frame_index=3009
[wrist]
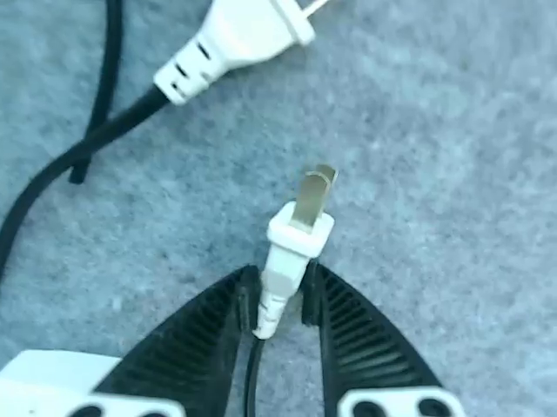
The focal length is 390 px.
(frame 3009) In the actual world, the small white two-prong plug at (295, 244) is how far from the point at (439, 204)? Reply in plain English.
The straight-line distance between the small white two-prong plug at (295, 244) and the point at (439, 204) is 4.4 cm.
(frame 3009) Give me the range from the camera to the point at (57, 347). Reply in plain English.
The z-distance from the camera to the point at (57, 347) is 13.3 cm.
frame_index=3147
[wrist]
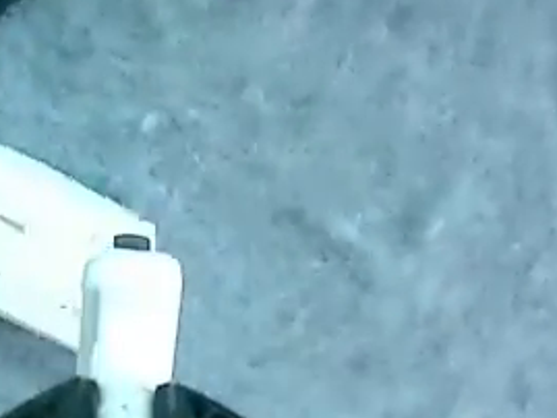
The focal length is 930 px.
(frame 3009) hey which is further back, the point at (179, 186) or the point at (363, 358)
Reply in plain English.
Between the point at (179, 186) and the point at (363, 358), the more distant from the lens is the point at (179, 186).
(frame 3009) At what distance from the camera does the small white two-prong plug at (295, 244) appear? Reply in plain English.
The z-distance from the camera to the small white two-prong plug at (295, 244) is 9.7 cm.
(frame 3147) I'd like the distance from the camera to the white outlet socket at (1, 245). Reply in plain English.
The distance from the camera to the white outlet socket at (1, 245) comes out to 19.2 cm.
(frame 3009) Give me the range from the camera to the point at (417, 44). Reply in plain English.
The picture puts the point at (417, 44) at a depth of 9.9 cm.
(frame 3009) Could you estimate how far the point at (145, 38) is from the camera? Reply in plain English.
The depth of the point at (145, 38) is 10.2 cm.
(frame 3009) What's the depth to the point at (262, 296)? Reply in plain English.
By my estimate, the point at (262, 296) is 11.6 cm from the camera.
